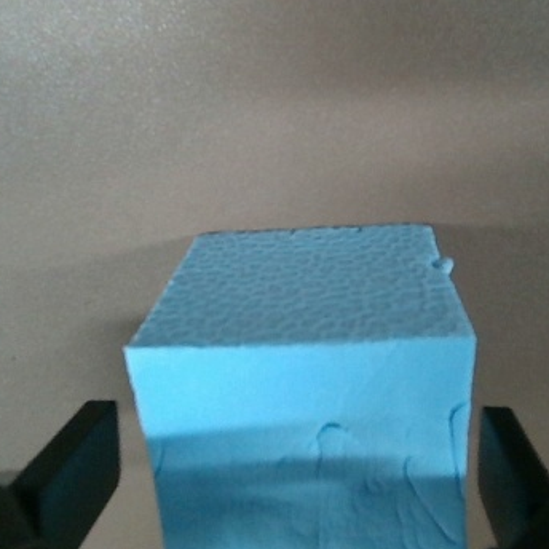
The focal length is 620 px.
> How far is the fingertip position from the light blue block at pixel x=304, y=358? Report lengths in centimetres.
7.7 centimetres
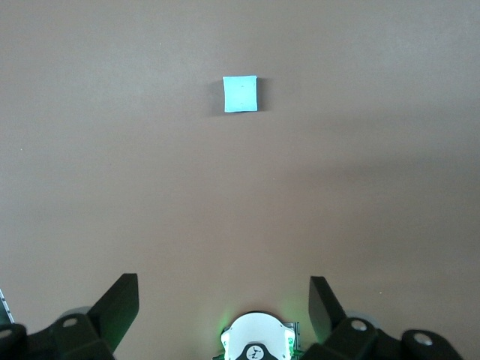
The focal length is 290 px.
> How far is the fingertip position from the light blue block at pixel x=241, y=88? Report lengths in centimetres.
41.7 centimetres
